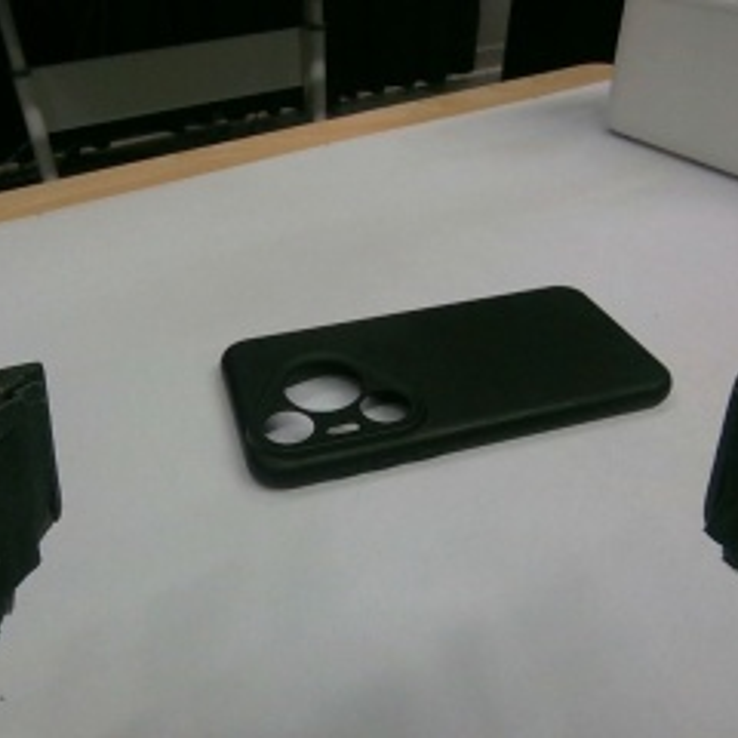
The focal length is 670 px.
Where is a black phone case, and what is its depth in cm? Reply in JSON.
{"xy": [444, 379], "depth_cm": 25.1}
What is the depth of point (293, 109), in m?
2.05
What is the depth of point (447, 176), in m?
0.42
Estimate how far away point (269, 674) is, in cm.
17.4
